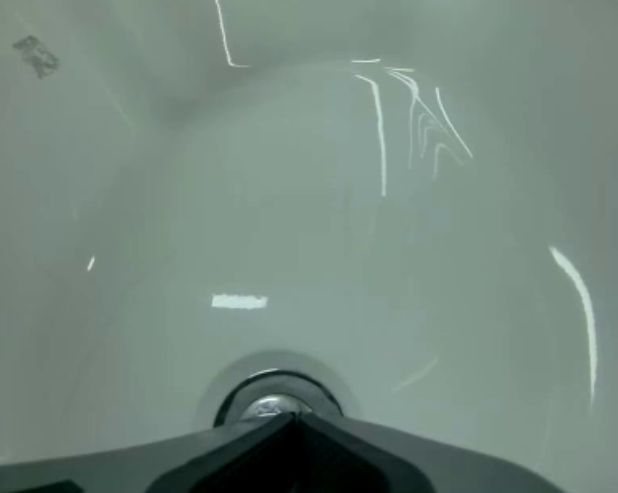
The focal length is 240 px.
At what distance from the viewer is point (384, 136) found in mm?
357

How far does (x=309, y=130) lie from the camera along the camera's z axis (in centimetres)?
36.0

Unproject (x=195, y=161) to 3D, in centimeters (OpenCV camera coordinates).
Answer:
(-16.5, -12.9, 33.5)

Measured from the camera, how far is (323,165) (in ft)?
1.12

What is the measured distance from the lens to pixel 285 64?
418 mm

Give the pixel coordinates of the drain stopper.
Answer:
(270, 398)

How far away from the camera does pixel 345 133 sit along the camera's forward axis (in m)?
0.36

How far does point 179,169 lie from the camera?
33.1 centimetres

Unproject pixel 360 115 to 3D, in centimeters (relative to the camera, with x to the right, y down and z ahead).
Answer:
(8.0, -20.9, 36.8)

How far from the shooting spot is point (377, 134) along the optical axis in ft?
1.17

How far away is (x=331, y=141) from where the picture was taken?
355mm
